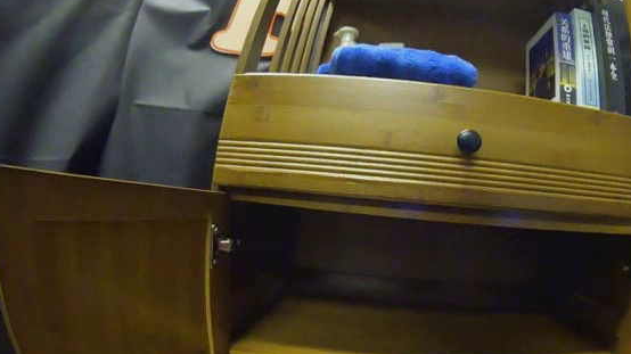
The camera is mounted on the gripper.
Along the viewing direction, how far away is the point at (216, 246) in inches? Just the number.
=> 14.9
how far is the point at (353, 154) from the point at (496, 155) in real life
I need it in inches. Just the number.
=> 5.6
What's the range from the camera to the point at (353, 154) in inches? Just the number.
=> 14.2
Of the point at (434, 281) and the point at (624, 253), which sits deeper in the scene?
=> point at (434, 281)
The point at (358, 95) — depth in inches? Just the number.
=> 14.5
